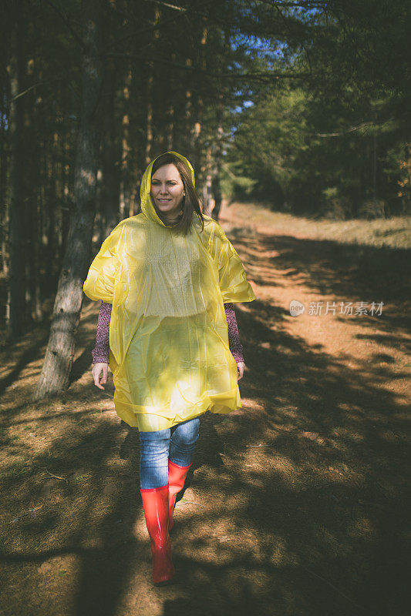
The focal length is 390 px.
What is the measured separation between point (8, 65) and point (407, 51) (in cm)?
733

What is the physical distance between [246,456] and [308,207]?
3360cm

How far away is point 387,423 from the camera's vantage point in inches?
166

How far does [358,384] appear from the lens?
5.37m

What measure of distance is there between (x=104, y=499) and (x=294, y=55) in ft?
16.8

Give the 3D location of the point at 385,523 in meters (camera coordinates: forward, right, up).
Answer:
(2.64, 1.21, -1.46)

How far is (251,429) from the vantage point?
386 centimetres

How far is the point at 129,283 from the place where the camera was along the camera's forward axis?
81.7 inches

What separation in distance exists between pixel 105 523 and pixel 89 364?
3220 millimetres

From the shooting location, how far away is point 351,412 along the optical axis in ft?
14.8

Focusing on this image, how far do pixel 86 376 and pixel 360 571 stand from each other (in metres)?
3.80

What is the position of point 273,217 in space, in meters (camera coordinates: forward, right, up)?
(35.59, 6.18, 8.26)

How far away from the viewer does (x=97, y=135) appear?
4.61 metres

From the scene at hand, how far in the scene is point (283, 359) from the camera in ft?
20.8

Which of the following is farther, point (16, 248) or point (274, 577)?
point (16, 248)

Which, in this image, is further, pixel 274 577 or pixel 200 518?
pixel 200 518

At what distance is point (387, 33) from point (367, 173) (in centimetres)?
2103

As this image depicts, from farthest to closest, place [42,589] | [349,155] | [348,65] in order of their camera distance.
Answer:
1. [349,155]
2. [348,65]
3. [42,589]

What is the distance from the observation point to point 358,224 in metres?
19.8

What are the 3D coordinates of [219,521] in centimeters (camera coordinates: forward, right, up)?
(251, 9, -137)

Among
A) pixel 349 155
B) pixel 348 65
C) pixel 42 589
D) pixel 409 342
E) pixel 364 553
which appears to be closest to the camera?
pixel 42 589

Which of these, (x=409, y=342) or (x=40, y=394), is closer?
(x=40, y=394)

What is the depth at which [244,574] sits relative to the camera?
2098 mm
